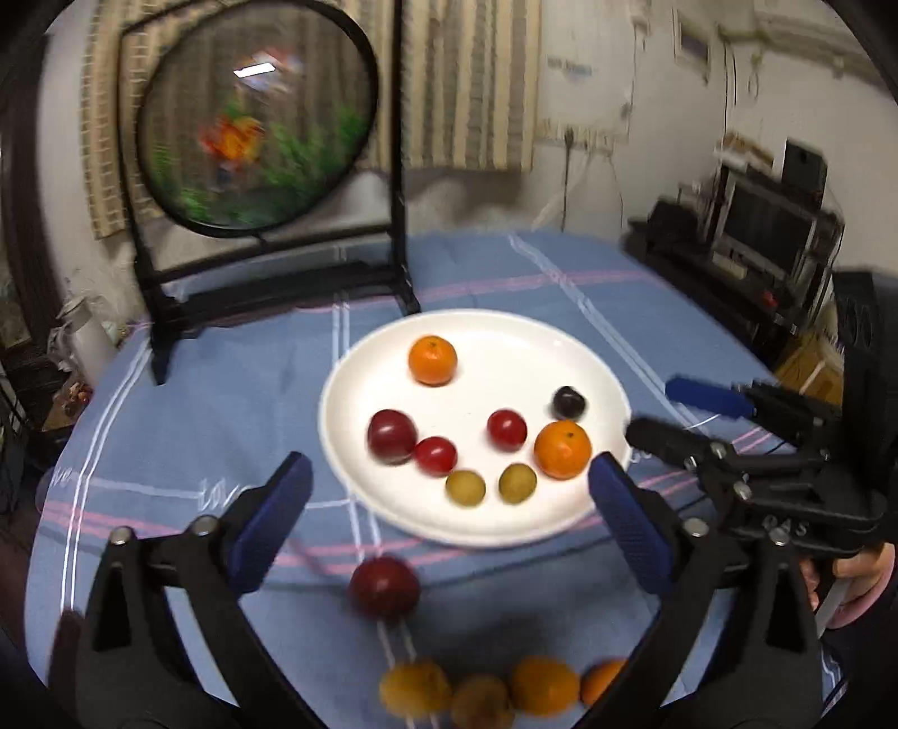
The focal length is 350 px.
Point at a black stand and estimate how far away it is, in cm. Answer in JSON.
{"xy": [175, 320], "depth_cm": 35.2}
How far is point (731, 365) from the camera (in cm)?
34.4
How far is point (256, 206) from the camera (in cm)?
32.4
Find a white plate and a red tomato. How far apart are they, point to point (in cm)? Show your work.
White plate: at (512, 360), depth ≈ 34.7 cm
Red tomato: at (435, 454), depth ≈ 23.2 cm
Gap in the image plane ≈ 9.8 cm
Depth gap = 34.7 − 23.2 = 11.5 cm
Distance = √(gap in the image plane² + depth gap²) = √(9.8² + 11.5²) = 15.1 cm
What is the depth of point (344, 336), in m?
0.389
